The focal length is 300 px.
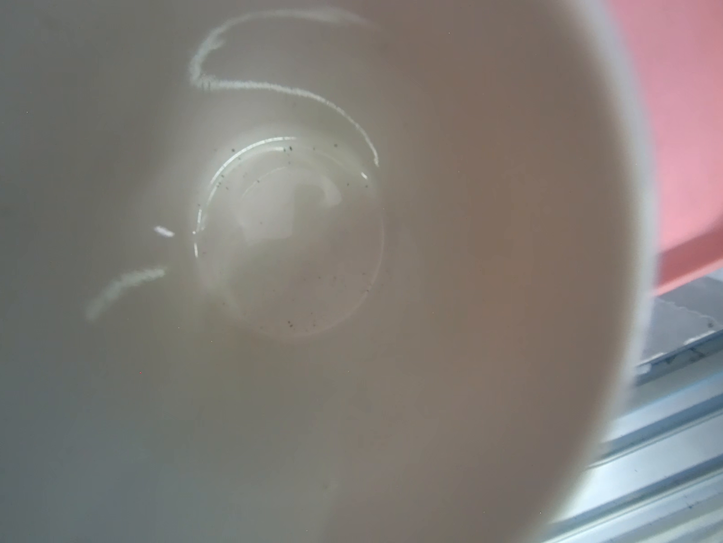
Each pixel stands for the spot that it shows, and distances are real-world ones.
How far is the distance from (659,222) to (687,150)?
0.03 m

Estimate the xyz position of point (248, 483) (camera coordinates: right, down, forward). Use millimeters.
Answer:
(-22, 39, 58)

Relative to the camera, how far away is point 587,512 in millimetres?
163

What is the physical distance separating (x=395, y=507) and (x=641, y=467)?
0.565 feet

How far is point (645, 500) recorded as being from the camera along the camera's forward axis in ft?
0.55

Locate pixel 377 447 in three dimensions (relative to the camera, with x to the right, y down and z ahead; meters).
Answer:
(0.003, 0.032, 0.061)

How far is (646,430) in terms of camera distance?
6.33 inches

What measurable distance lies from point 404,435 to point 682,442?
0.18m

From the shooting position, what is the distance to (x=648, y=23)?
118mm

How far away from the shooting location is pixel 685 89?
0.409 feet

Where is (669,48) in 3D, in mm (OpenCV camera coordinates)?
(108, -74, 121)

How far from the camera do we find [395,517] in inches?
2.04

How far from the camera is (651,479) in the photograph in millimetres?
164

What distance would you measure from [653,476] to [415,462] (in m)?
0.18

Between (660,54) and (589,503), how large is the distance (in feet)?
0.59

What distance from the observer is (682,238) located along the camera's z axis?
136mm

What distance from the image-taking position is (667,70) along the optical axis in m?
0.12
